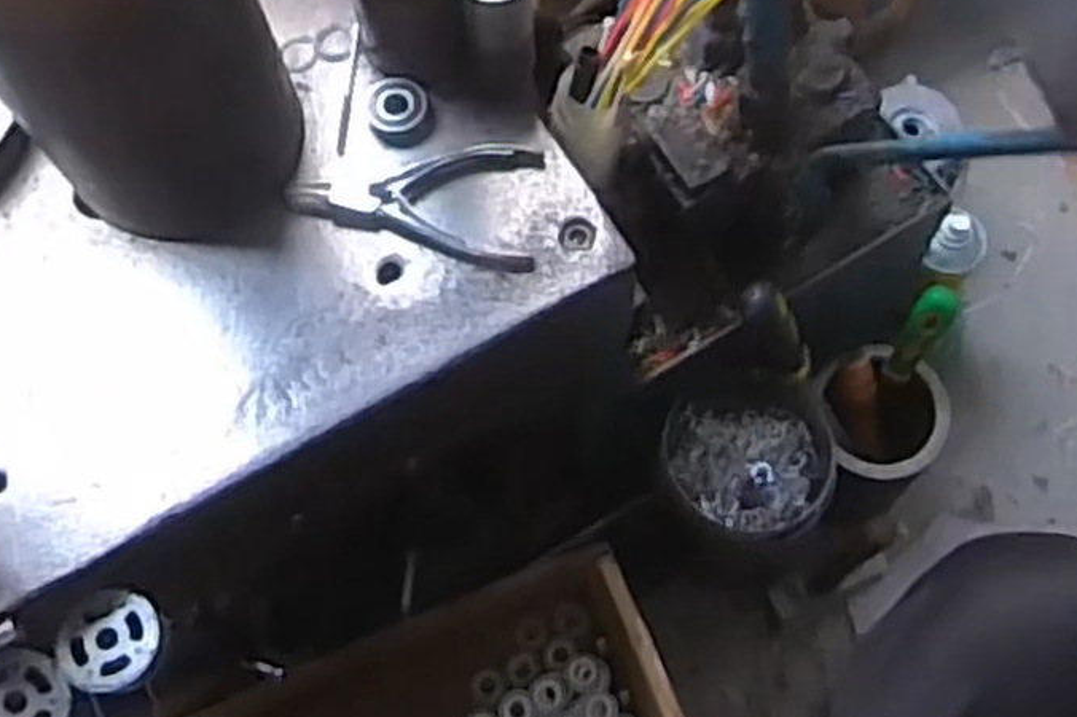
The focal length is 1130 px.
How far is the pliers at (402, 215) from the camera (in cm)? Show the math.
Opposite edges: (287, 204), (543, 153)
Real span parallel to the image plane ≈ 14.4 cm
Span in the image = √((543 − 287)² + (204 − 153)²) = 261 px
Distance from the camera = focal length × real span / span in the image = 1130 × 14.4 / 261 = 62.3 cm
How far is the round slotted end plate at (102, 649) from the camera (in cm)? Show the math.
Opposite edges: (55, 643), (162, 643)
Real span parallel to the image plane ≈ 5.5 cm
Span in the image = 162 − 55 = 107 px
Distance from the camera = focal length × real span / span in the image = 1130 × 5.5 / 107 = 58.1 cm
